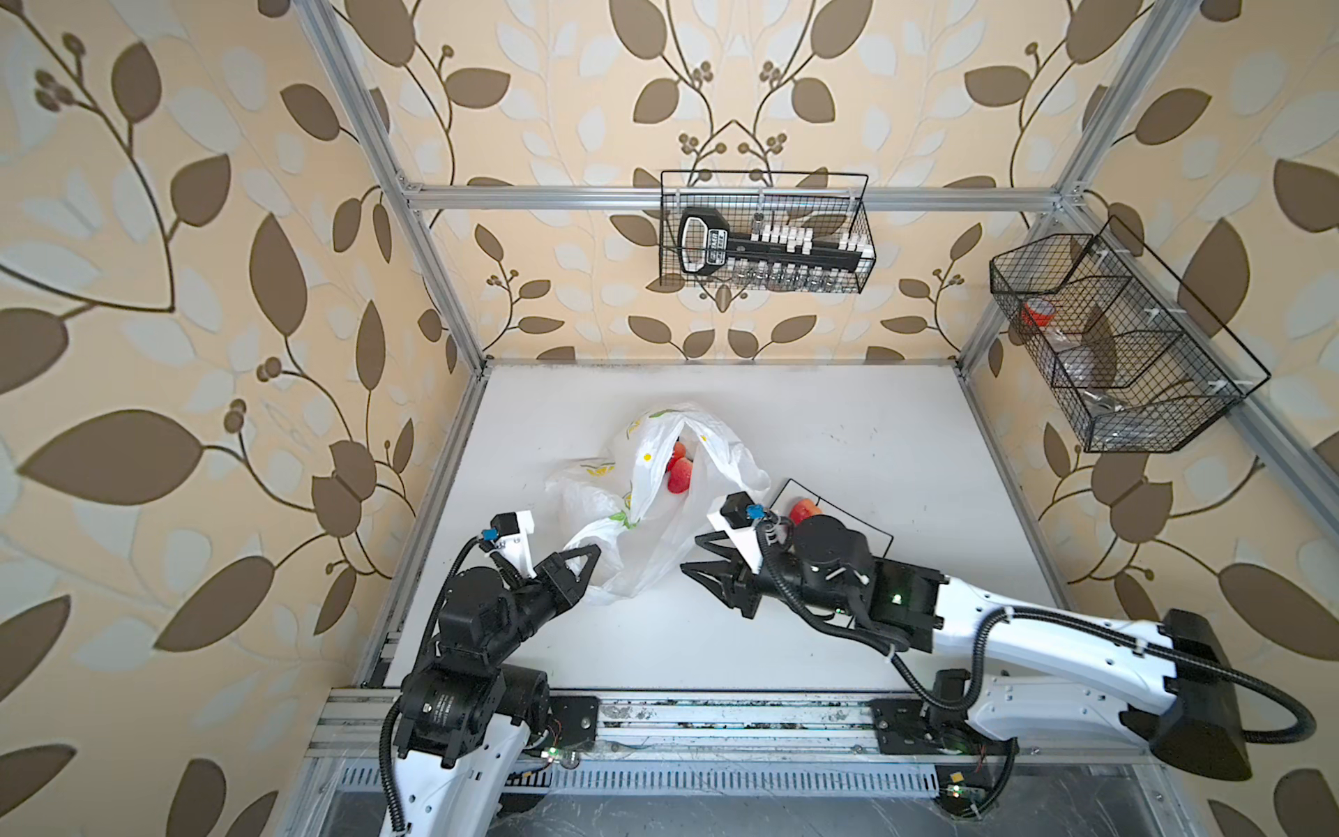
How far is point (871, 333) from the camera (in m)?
1.200
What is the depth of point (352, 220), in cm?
84.7
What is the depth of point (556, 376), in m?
1.226
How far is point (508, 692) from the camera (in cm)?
65.8
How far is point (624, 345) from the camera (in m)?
1.227
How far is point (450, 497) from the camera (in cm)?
101.2
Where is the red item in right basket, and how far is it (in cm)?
(1033, 318), 90.2 cm
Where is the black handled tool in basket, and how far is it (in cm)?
(706, 244), 86.0 cm
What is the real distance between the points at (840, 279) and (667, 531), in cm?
53.3
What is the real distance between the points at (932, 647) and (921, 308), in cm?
82.6
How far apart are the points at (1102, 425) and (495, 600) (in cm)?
76.0
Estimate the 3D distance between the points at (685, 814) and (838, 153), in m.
1.041
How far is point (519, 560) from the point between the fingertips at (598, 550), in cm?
11.3
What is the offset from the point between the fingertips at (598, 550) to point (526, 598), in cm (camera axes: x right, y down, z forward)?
-6.6, 2.8, -10.8
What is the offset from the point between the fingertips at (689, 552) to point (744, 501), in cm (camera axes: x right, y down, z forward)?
6.1, -8.3, -9.6
